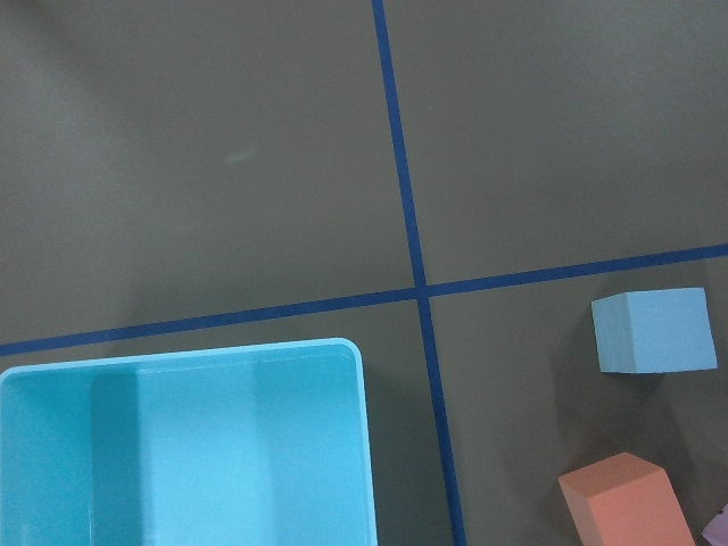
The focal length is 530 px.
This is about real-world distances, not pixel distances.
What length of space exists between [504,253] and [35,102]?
0.442 m

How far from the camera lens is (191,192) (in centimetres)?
46.6

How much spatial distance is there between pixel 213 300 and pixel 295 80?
21.1cm

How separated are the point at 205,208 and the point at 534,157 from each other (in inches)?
11.51

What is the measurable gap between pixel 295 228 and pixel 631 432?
1.082 feet

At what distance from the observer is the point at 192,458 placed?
1.424 feet

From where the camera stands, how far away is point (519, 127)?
1.536 ft

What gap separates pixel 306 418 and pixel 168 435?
0.376 ft

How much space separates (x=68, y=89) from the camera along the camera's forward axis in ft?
1.574

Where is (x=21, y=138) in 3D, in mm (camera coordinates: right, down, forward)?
(-310, -124, 475)

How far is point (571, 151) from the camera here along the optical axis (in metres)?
0.465

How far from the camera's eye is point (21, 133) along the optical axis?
1.560 feet

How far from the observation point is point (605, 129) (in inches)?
18.37

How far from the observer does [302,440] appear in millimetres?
435

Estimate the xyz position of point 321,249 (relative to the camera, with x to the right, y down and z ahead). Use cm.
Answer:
(-3.7, -2.2, 45.8)

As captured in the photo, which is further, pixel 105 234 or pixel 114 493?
pixel 105 234

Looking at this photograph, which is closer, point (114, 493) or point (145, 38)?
point (114, 493)

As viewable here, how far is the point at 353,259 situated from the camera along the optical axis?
1.496 feet

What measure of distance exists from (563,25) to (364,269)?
287 millimetres

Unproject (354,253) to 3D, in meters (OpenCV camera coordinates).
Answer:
(-0.008, -0.019, 0.457)
